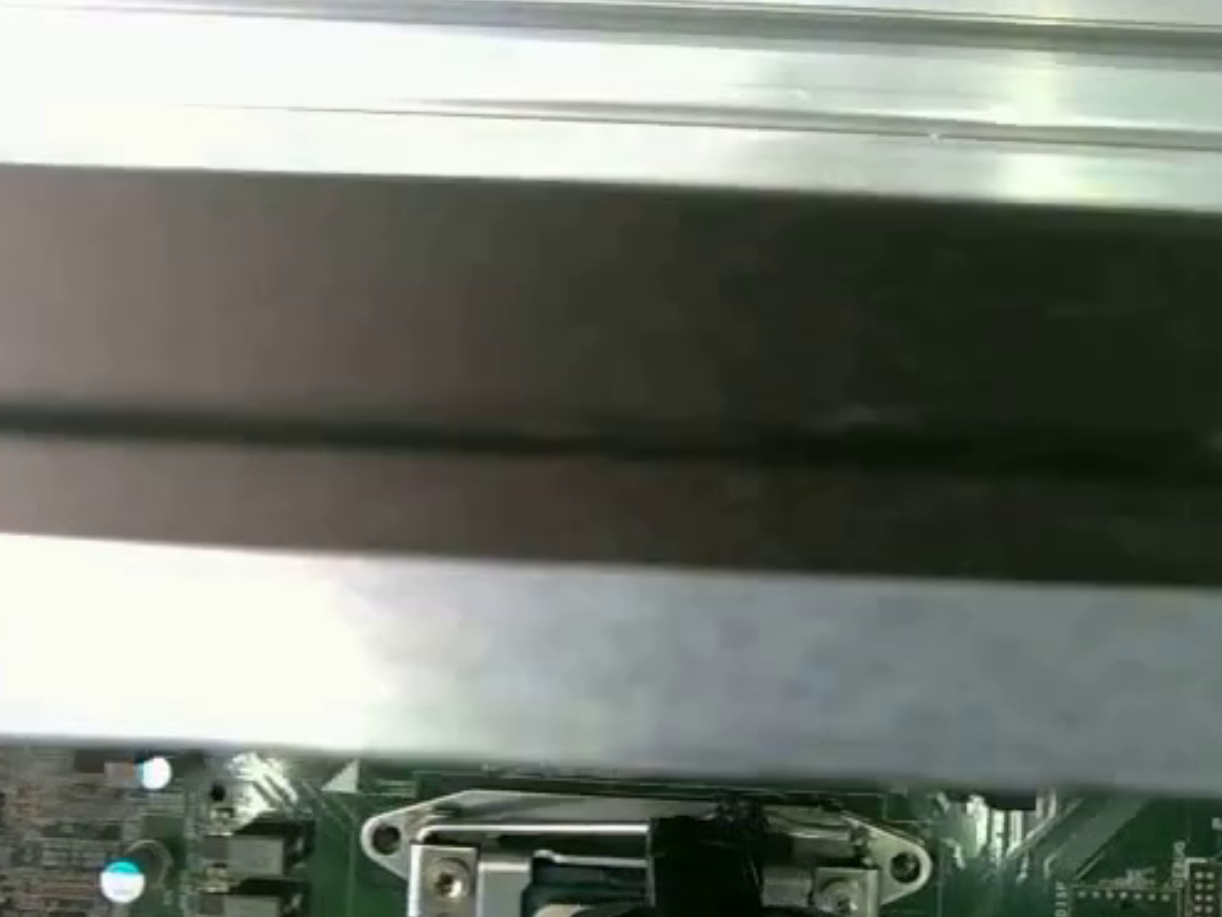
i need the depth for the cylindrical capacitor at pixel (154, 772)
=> roughly 0.177 m
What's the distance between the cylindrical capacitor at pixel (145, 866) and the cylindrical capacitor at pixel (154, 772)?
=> roughly 0.016 m
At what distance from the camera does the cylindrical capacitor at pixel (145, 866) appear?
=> roughly 0.174 m
